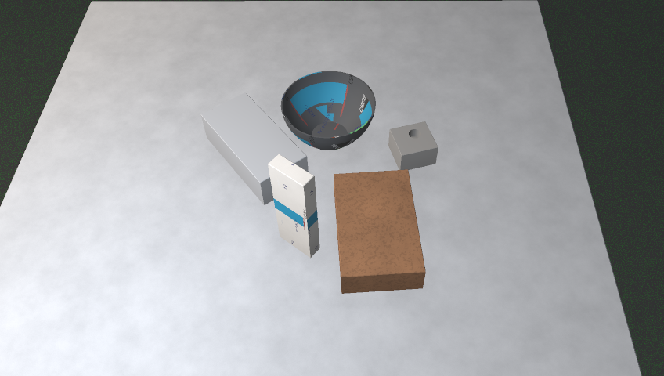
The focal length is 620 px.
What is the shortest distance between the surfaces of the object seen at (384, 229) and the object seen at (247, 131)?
2 in
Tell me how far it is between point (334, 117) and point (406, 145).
6 in
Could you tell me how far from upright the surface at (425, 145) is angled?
89 deg
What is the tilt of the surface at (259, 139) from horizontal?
0 deg
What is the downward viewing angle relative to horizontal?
52 deg
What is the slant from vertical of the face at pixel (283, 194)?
0 deg
